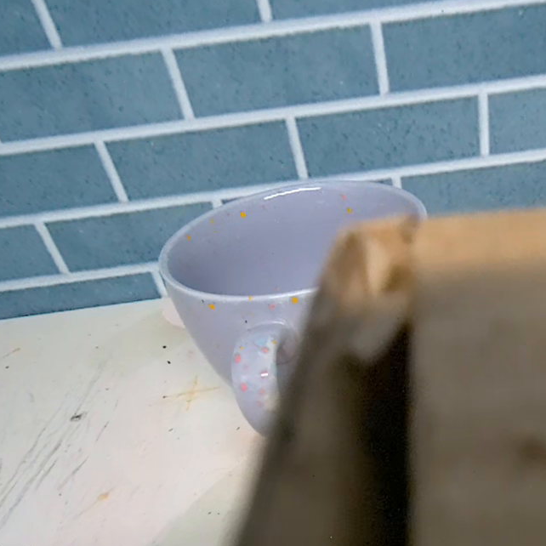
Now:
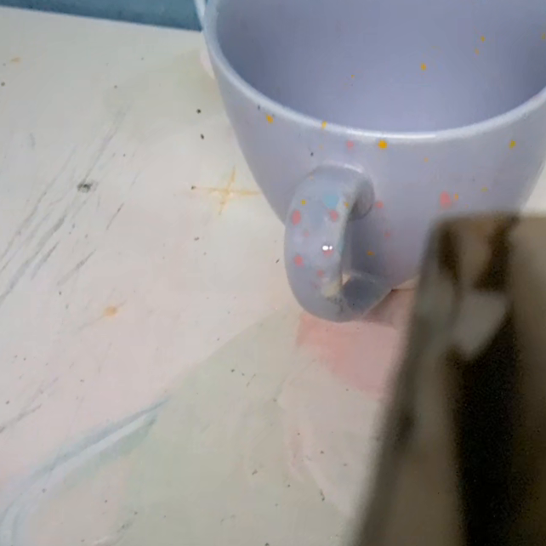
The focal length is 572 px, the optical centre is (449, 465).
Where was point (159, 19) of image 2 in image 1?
[129, 299]
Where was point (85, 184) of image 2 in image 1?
[76, 415]
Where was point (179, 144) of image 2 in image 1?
[150, 370]
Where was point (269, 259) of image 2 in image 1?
[230, 429]
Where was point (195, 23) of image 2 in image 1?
[156, 292]
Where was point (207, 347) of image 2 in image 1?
[185, 502]
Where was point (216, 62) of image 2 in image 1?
[170, 283]
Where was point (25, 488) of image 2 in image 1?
out of view
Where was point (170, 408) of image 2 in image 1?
out of view
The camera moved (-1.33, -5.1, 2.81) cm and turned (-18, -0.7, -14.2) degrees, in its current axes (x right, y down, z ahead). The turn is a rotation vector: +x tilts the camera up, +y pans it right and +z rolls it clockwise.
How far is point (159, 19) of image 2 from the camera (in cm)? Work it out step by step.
In image 1: (129, 299)
Lens distortion: small, but non-square pixels can throw off triangulation
Depth by eye ~ 34.9 cm
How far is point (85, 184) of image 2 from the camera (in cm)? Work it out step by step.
In image 1: (76, 415)
Lens distortion: small, but non-square pixels can throw off triangulation
Depth by eye ~ 25.5 cm
